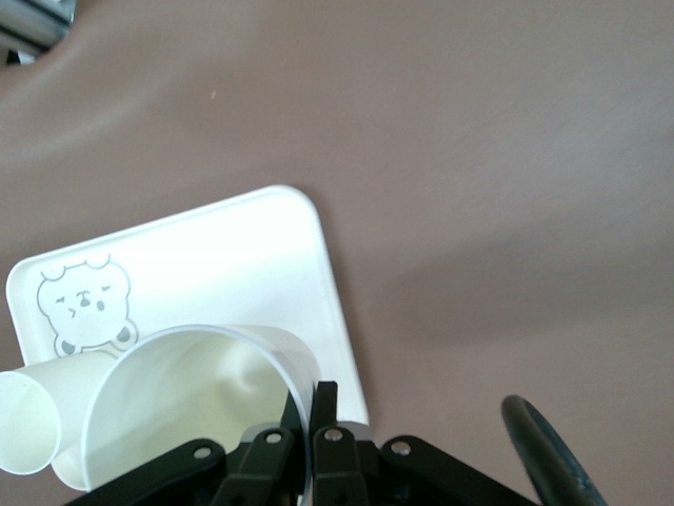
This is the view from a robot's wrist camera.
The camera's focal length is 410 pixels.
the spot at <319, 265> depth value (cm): 32.0
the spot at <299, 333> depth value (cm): 32.9
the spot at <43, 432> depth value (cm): 32.2
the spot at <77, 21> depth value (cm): 34.6
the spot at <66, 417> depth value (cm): 28.5
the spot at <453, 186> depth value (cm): 29.9
